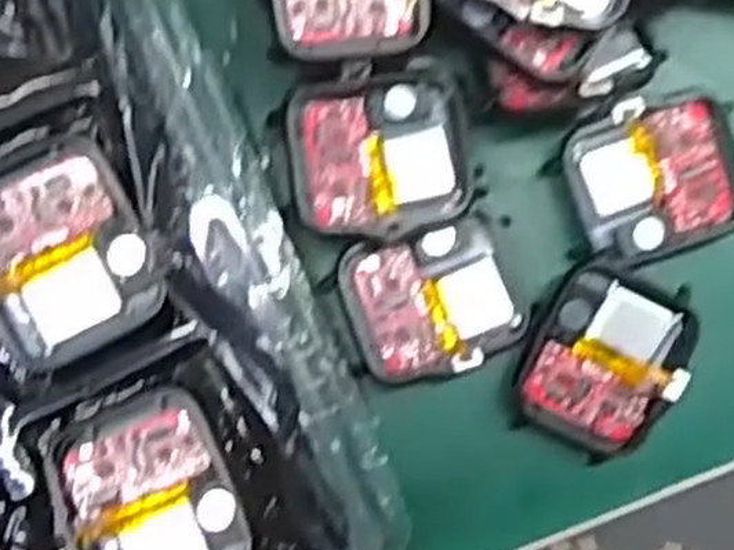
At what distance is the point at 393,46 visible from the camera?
259 millimetres

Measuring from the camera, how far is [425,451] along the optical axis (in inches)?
10.85

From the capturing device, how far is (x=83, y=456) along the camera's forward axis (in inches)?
8.81

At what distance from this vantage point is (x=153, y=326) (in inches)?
9.01
